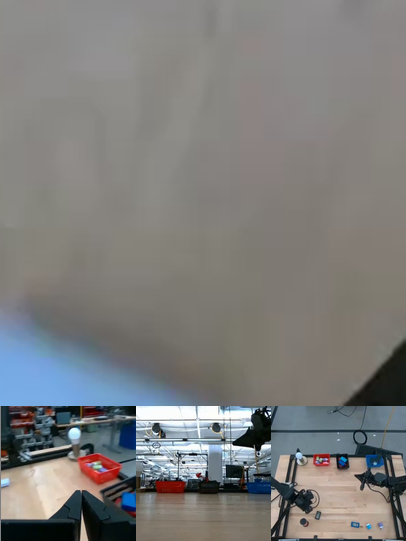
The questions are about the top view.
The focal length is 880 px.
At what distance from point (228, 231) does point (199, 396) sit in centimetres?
3.6

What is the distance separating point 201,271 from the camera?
7.74 inches

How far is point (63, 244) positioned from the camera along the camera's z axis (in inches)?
7.87

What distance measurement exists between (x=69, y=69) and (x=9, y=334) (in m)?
0.06

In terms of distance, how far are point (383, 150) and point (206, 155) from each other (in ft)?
0.13

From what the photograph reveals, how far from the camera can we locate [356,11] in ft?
0.64

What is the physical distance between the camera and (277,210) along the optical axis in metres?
0.20

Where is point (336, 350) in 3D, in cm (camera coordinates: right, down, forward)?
(3.0, 3.2, 19.3)

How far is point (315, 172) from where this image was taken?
19.4 cm

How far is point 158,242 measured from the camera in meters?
0.20

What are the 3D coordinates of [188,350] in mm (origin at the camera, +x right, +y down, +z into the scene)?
(-2, 32, 197)

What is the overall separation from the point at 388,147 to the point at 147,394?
0.07m

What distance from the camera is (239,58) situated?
0.645 ft

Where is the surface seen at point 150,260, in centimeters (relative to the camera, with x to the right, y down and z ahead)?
(-1.0, 1.2, 19.8)

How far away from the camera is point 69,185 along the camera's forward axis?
20.0 cm

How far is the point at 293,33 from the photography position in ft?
0.64
